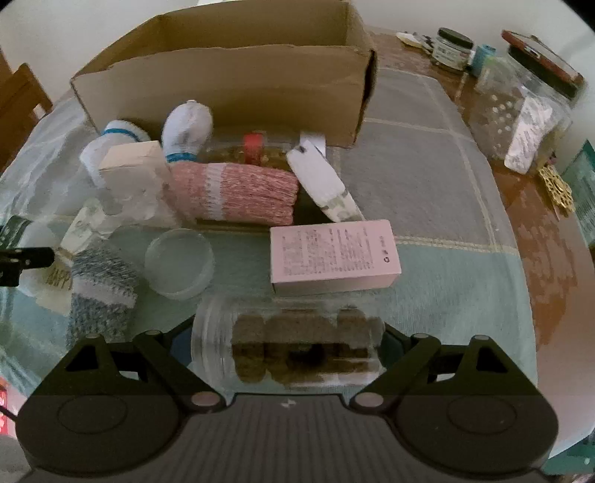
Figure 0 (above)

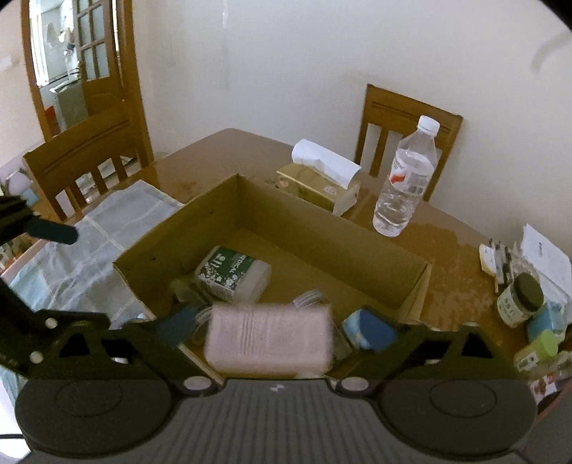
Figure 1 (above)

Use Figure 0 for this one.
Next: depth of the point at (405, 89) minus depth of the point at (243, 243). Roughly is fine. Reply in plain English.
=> Roughly 109 mm farther from the camera.
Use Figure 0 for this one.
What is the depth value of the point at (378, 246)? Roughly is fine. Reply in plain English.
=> Its depth is about 166 mm.
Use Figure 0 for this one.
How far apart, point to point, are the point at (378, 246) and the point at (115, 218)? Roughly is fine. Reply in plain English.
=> My estimate is 208 mm.
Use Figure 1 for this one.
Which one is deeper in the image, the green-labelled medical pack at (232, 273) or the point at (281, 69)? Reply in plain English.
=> I'd go with the point at (281, 69).
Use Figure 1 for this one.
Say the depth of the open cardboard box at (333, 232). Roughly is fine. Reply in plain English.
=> The open cardboard box at (333, 232) sits about 333 mm away.
